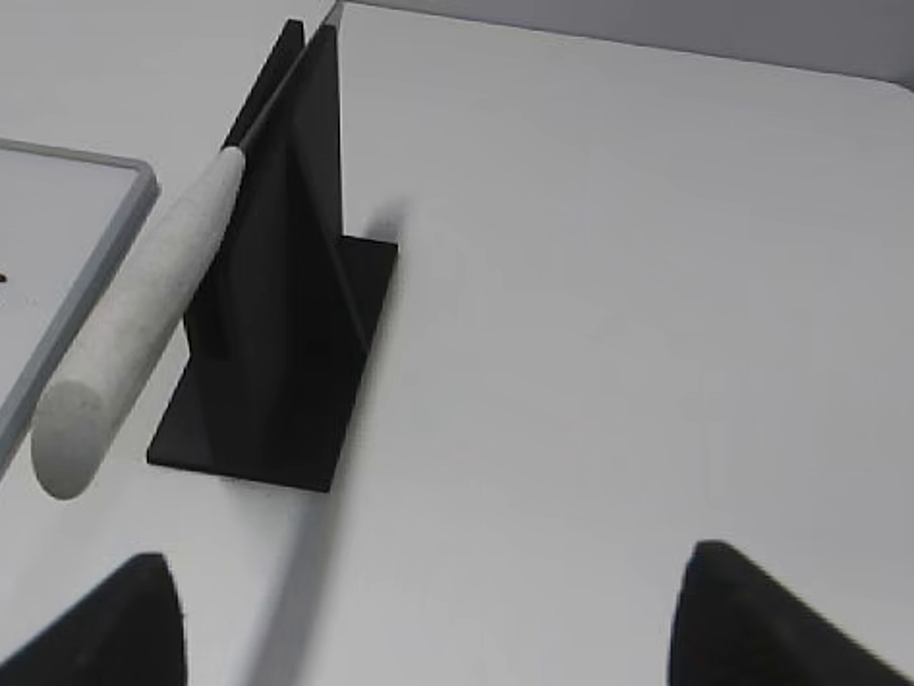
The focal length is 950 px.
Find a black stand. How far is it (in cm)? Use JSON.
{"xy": [283, 314], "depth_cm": 39.3}
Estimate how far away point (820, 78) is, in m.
0.626
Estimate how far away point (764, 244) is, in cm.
52.1
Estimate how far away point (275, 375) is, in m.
0.402
